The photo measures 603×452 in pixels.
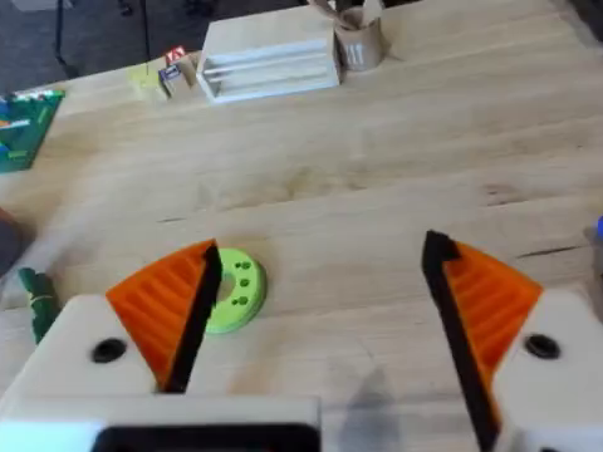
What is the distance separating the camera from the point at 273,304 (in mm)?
474

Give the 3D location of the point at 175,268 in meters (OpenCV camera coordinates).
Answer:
(-0.043, 0.014, 0.159)

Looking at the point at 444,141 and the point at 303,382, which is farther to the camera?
the point at 444,141

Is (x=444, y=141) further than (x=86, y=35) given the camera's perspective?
No

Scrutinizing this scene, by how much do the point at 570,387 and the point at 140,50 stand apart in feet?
8.670

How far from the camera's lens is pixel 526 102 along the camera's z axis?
0.528 m

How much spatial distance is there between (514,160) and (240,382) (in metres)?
0.367

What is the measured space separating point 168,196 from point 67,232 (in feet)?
0.464

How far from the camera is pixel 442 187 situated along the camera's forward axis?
1.631 ft

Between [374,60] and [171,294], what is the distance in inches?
21.47

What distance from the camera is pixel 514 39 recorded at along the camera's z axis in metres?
0.582

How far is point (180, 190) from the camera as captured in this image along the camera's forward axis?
587mm

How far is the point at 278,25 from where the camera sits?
2.066 ft

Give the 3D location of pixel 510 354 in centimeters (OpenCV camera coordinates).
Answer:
(5.2, 3.2, 11.3)

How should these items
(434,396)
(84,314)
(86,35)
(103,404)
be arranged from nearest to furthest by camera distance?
(103,404), (84,314), (434,396), (86,35)

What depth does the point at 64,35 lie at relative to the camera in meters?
2.662

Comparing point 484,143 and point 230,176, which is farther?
point 230,176

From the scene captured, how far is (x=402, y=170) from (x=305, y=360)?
237mm

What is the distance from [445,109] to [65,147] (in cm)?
54.2

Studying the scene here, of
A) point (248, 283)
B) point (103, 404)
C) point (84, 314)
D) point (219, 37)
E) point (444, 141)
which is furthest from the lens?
point (219, 37)

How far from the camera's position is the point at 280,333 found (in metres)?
0.456

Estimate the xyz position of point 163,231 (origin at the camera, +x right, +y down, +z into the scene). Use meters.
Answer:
(-0.166, 0.007, 0.558)

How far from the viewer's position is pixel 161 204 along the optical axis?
0.584m
